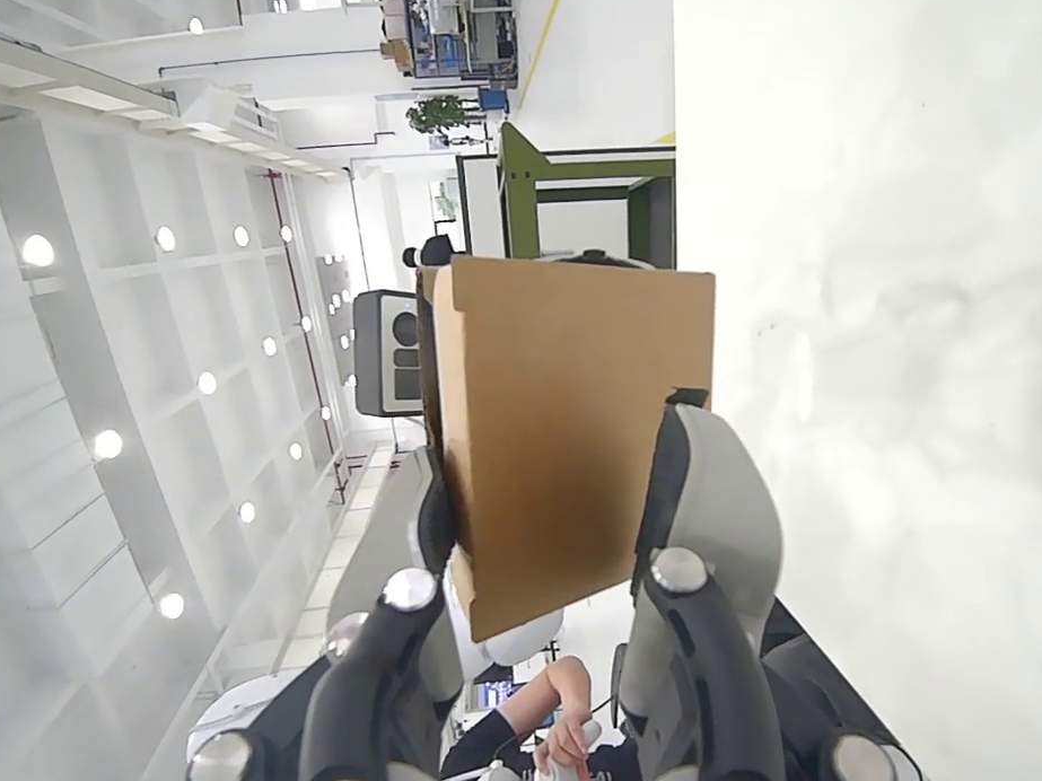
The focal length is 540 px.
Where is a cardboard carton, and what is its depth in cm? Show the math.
Position in the image: (552, 368)
Edges: (554, 608), (567, 264)
Size in the image = sqrt((567 - 554)**2 + (608 - 264)**2) = 344 px
Real size ~ 8.3 cm
Distance = focal length * real size / size in the image = 540 * 8.3 / 344 = 13.0 cm
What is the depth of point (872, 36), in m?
0.295
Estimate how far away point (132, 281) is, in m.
4.240
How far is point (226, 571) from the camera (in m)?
4.893
